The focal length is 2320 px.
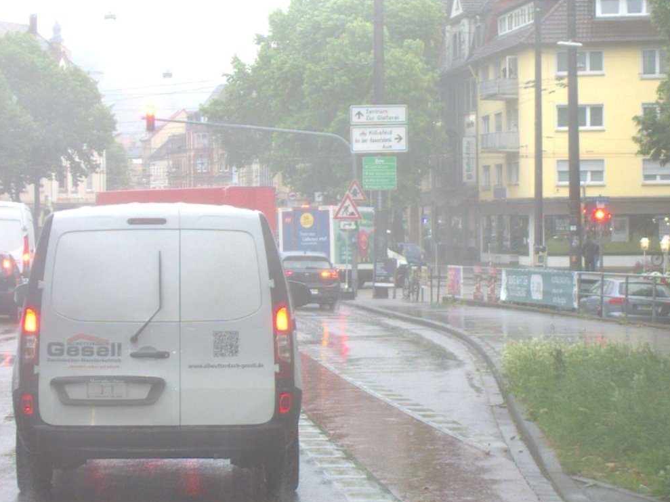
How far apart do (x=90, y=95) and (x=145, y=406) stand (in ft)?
5.99

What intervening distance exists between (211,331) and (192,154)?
40.9 inches

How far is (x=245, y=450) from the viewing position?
528 inches

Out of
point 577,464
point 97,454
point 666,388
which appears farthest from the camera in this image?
point 666,388

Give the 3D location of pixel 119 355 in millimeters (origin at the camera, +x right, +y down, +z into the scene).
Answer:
(-1245, 601, 13385)

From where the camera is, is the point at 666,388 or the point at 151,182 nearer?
the point at 151,182

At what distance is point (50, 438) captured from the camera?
1339cm

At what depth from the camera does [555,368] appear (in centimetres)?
2304

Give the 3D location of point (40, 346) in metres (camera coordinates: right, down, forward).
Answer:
(-1.71, 0.55, 13.44)

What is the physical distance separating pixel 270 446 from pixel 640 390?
16.8ft

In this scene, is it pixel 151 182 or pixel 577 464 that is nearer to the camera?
pixel 151 182

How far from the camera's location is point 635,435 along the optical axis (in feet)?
53.8

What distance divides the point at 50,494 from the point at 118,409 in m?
0.64

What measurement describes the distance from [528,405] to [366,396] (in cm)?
4190

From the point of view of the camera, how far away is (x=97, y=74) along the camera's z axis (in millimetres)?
13411

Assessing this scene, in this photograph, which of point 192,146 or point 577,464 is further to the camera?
point 577,464

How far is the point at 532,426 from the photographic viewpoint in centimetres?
1998

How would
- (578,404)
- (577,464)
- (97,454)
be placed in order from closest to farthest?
(97,454), (577,464), (578,404)

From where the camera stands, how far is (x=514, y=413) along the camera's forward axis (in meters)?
21.5

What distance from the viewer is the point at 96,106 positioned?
13396 mm

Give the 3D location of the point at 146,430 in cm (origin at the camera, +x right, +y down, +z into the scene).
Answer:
(-109, 104, 1340)

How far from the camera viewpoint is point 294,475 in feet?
45.2

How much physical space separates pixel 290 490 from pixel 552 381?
27.6ft
